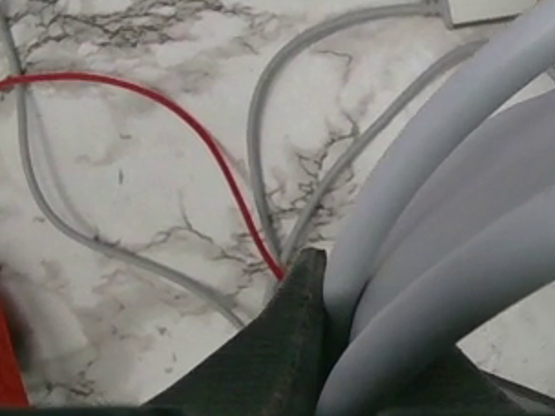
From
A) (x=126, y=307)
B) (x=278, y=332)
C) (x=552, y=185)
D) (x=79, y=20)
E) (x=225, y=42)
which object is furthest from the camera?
(x=126, y=307)

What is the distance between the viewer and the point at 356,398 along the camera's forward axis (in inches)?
3.18

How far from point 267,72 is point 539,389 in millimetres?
169

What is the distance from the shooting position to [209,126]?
35.0cm

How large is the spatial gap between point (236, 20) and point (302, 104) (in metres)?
0.045

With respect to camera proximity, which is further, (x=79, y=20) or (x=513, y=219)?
(x=79, y=20)

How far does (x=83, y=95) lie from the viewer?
1.237 ft

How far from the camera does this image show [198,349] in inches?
15.14

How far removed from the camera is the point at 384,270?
0.105 m

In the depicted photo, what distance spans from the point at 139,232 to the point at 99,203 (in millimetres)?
25

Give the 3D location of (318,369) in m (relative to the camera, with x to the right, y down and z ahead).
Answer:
(0.005, 0.019, 0.094)

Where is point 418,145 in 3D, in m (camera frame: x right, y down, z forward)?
(0.019, -0.008, 0.102)

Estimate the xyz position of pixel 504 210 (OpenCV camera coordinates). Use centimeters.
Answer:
(2.4, 0.0, 8.0)

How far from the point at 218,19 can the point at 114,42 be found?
0.055 metres

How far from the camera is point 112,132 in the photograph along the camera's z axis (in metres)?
0.375

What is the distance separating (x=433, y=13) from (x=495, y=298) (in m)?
0.228

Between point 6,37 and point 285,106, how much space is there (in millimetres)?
146

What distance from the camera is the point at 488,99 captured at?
0.095 metres

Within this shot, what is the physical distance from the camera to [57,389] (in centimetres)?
43.4

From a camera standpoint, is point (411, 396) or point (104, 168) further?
point (104, 168)

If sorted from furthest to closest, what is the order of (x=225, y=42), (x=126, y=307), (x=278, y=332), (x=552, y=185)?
(x=126, y=307) > (x=225, y=42) > (x=278, y=332) > (x=552, y=185)

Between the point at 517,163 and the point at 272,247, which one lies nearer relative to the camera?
the point at 517,163

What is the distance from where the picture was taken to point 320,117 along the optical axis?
0.325m
